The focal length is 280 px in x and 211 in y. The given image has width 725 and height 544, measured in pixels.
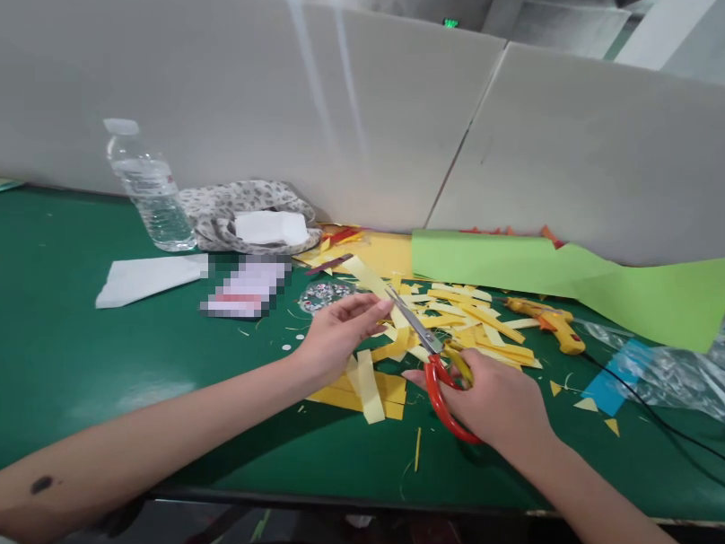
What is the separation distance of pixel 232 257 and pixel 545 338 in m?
0.524

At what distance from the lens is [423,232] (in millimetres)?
639

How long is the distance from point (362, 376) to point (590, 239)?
0.668 meters

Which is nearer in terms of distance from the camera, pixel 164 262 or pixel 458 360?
pixel 458 360

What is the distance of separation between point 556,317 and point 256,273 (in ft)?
1.527

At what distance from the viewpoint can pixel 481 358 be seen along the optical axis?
0.827ft

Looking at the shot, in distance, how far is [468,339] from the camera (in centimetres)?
36.8

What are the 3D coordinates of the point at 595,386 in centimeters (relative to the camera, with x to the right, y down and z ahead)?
(29.5, 19.0, 33.4)

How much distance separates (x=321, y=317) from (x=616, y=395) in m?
0.386

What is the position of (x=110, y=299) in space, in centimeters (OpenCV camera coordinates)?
(-32.2, 4.7, 36.4)

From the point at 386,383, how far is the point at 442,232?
18.62 inches

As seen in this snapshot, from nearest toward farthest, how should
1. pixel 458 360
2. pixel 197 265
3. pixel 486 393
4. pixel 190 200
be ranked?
1. pixel 486 393
2. pixel 458 360
3. pixel 197 265
4. pixel 190 200

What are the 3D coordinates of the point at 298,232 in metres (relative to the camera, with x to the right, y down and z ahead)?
(-0.117, -0.095, 0.524)

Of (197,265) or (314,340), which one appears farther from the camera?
(197,265)

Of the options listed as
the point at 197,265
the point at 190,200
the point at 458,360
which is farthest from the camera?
the point at 190,200

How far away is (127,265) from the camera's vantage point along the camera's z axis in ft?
1.419

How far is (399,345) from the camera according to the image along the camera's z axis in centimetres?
33.9

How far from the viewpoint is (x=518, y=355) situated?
1.156ft

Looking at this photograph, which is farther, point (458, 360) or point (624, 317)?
point (624, 317)

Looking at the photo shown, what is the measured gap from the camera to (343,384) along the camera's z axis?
294 mm

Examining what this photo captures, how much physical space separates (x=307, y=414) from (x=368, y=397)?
0.062 metres

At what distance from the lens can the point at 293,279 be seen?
447 mm

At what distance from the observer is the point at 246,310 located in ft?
1.121
